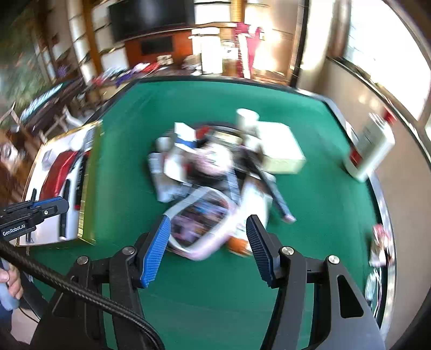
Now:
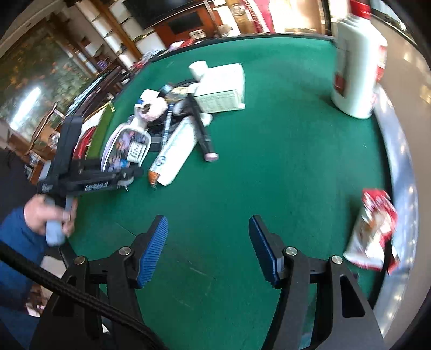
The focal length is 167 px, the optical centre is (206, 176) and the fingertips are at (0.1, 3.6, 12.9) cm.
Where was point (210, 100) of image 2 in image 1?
[284, 164]
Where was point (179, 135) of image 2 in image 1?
[252, 193]
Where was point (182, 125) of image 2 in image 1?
[250, 182]
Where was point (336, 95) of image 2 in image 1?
[348, 164]
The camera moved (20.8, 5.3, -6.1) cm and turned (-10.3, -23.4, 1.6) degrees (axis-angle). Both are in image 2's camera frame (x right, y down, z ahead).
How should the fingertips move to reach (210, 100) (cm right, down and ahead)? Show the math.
In image 1: (284, 164)
Lens distortion: small
Without the rotation = (284, 164) rotated by (10.3, 23.4, -1.6) degrees = (400, 118)
Parallax in x = 400 - 210 = 190 px
Pixels from centre = 400 - 206 = 194 px
Depth = (focal length * move right - pixels from centre * move ahead) / parallax = (167 * 20.8 - 194 * (-6.1)) / 190 = (3473.6 - (-1183.4)) / 190 = 4657 / 190 = 24.5 cm
Right of the camera ~ 0.5 cm
Down from the camera ~ -12.0 cm
From the fingertips = (right, down, depth) - fingertips = (0.5, -12.0, 24.5) - (0.1, 3.6, 12.9) = (0.4, -15.6, 11.6) cm
Between the fingers? no
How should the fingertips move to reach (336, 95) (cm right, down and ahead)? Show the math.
In image 1: (348, 164)
Lens distortion: too large to triangulate
Depth by eye ~ 17.8 cm
Right of the camera ~ 20.2 cm
Down from the camera ~ -12.6 cm
From the fingertips = (right, down, depth) - fingertips = (20.2, -12.6, 17.8) - (0.1, 3.6, 12.9) = (20.1, -16.2, 4.9) cm
Between the fingers? no
